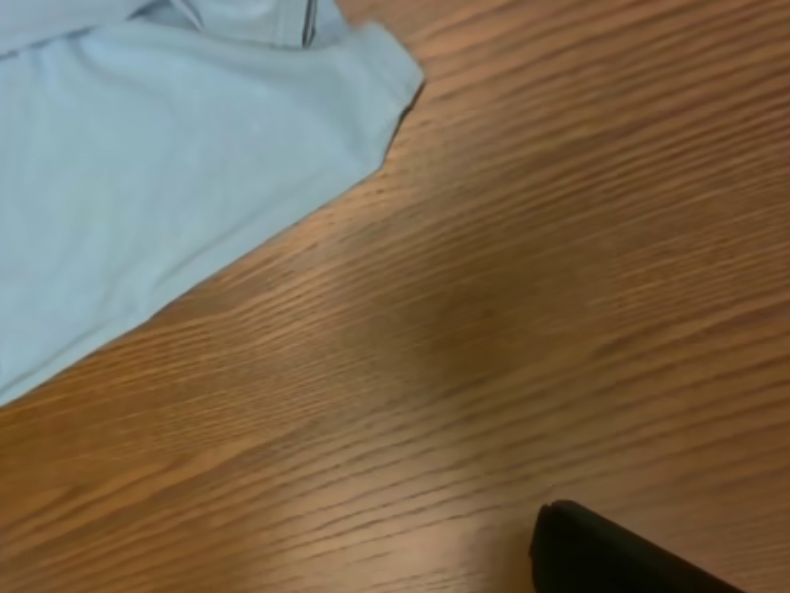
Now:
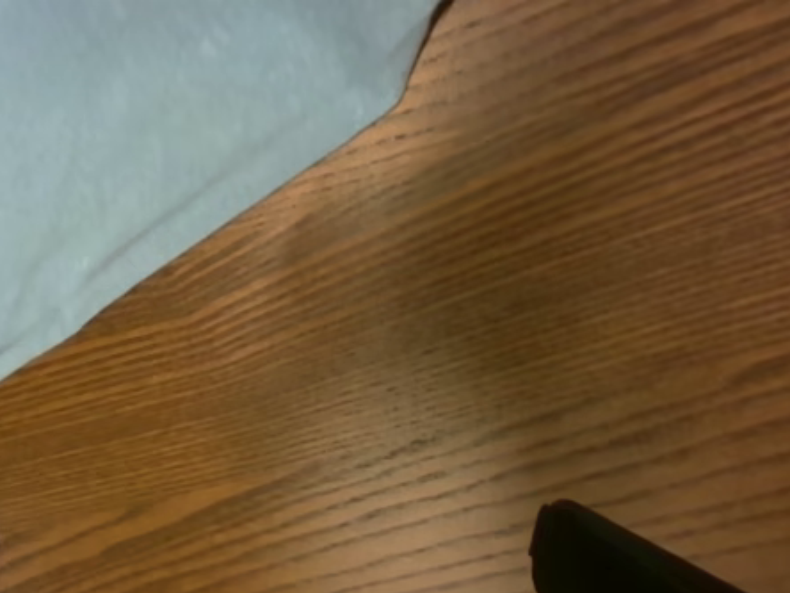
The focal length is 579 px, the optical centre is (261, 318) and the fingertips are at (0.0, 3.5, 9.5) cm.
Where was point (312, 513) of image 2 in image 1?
[314, 458]
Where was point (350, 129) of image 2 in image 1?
[348, 185]
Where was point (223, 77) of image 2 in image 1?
[264, 145]
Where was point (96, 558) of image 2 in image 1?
[144, 502]
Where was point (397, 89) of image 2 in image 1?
[378, 161]
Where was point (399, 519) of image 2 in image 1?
[378, 460]
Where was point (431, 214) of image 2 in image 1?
[400, 242]
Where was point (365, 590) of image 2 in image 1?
[354, 518]
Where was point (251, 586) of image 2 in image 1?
[266, 519]
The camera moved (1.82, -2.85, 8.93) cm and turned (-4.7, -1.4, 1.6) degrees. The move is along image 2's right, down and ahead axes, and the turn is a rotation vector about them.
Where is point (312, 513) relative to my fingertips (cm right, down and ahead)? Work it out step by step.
Match in image 1: (314, 458)
Lens distortion: small
Corrected for the turn = (314, 458) rotated by (4.7, 1.4, -1.6) degrees = (331, 407)
Disparity in y = 407 - 513 = -106 px
Pixels from centre = 407 - 318 = 89 px
Depth = (focal length * move down - pixels from centre * move ahead) / disparity = (579 * (-2.85) - 89 * 8.93) / (-106) = (-1650.15 - 794.77) / (-106) = -2444.92 / (-106) = 23.1 cm
Right of the camera = (x - centre x) * depth / focal length = (312 - 261) * 23.1 / 579 = 2.0 cm
Down from the camera = (y - centre y) * depth / focal length = (513 - 318) * 23.1 / 579 = 7.8 cm
From the fingertips = (right, down, depth) - fingertips = (2.0, 7.8, 23.1) - (0.0, 3.5, 9.5) = (2.0, 4.3, 13.6) cm
Is that point where the fingertips would close? no
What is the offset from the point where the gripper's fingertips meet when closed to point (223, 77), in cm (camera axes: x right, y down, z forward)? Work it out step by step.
Match in image 1: (264, 145)
Lens distortion: small
Corrected for the turn = (264, 145) rotated by (4.7, 1.4, -1.6) degrees = (273, 92)
Disparity in x = 273 - 223 = 50 px
Pixels from centre = 273 - 261 = 12 px
Depth = (focal length * move right - pixels from centre * move ahead) / disparity = (579 * 1.82 - 12 * 8.93) / 50 = (1053.78 - 107.16) / 50 = 946.62 / 50 = 18.9 cm
Right of the camera = (x - centre x) * depth / focal length = (223 - 261) * 18.9 / 579 = -1.2 cm
Down from the camera = (y - centre y) * depth / focal length = (77 - 318) * 18.9 / 579 = -7.9 cm
From the fingertips = (right, down, depth) - fingertips = (-1.2, -7.9, 18.9) - (0.0, 3.5, 9.5) = (-1.2, -11.4, 9.4) cm
Is that point where the fingertips would close? no
